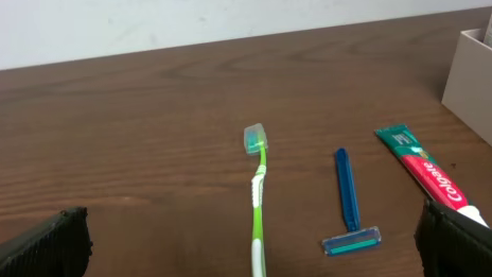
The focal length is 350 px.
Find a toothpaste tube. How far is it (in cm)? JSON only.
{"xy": [396, 136], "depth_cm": 35.1}
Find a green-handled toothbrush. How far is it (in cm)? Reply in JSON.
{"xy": [255, 133], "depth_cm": 37.3}
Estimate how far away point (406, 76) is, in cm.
46.9
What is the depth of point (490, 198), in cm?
29.3
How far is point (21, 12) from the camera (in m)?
0.544
